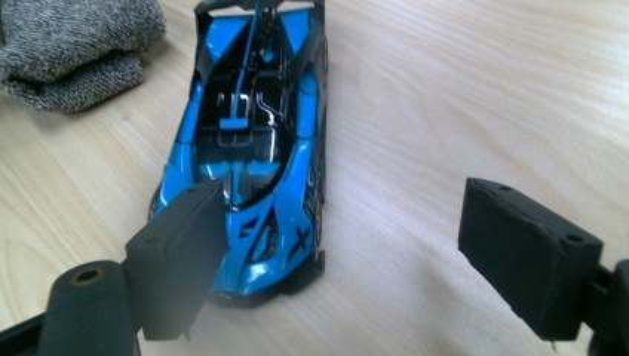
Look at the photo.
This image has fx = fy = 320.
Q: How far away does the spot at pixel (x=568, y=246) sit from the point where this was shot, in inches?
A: Somewhere near 2.4 in.
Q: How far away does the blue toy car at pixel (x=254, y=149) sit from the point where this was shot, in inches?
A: Somewhere near 5.2 in.
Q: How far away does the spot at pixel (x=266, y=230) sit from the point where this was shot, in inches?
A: Somewhere near 4.8 in.
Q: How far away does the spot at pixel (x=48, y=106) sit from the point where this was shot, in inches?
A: Somewhere near 6.8 in.
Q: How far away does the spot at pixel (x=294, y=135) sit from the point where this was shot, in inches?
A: Somewhere near 5.2 in.
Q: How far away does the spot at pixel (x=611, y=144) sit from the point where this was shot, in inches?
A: Somewhere near 5.5 in.
